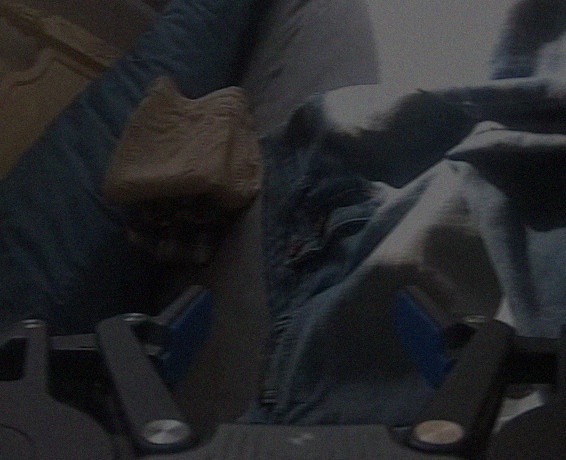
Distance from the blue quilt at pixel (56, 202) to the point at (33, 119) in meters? 0.69
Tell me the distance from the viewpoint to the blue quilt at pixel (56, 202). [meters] 0.68
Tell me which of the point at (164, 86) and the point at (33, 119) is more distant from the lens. point at (33, 119)
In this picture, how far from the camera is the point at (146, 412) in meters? 0.06
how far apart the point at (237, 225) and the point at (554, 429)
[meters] 0.52
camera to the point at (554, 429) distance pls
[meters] 0.05
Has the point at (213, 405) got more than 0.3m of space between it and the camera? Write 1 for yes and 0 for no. 1
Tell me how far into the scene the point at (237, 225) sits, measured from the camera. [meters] 0.56
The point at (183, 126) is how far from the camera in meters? 0.68
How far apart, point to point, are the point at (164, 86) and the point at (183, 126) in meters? 0.09
